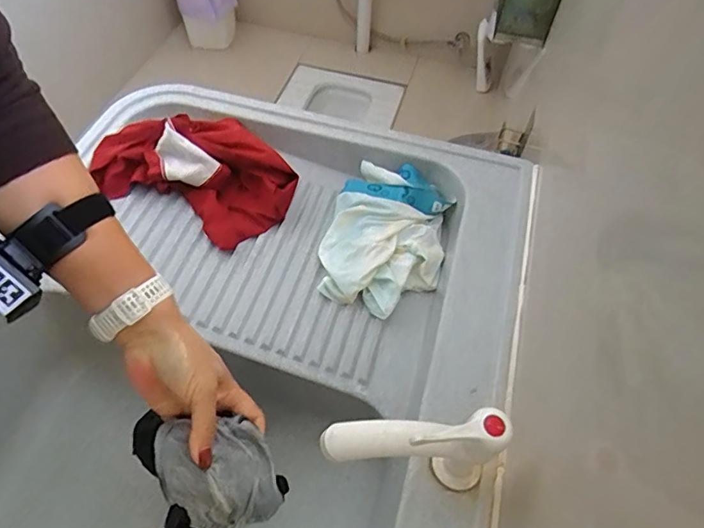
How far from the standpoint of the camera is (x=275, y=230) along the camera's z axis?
0.611 metres

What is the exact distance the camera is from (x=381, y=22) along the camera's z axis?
183.2 centimetres

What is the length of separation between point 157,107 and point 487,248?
46.3cm

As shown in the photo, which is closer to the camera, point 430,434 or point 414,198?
point 430,434

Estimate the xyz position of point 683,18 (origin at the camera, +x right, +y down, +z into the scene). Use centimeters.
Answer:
(32.8, -24.3, 50.6)

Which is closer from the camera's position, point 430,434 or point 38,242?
point 430,434

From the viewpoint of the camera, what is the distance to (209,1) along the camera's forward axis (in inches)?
60.37

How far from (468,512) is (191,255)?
395mm

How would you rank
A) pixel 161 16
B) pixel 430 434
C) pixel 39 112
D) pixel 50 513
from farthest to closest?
1. pixel 161 16
2. pixel 50 513
3. pixel 39 112
4. pixel 430 434

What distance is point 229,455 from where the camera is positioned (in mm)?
408

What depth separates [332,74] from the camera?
1.587 m

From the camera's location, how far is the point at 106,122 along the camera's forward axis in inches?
26.09

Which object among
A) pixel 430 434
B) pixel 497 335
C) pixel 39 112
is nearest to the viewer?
pixel 430 434

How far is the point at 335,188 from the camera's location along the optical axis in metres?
0.652

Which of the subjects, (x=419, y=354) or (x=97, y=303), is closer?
(x=97, y=303)

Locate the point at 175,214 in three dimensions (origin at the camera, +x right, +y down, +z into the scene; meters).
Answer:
(-0.214, -0.060, 0.604)

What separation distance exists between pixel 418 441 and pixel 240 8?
1611 mm

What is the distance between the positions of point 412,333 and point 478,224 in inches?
5.80

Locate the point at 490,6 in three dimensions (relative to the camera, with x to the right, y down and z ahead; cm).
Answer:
(36.4, -67.6, 133.6)

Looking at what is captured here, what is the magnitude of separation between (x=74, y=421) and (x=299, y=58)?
1.335 metres

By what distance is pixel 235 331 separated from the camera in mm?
539

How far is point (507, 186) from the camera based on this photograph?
598 millimetres

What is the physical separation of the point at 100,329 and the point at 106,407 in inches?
9.99
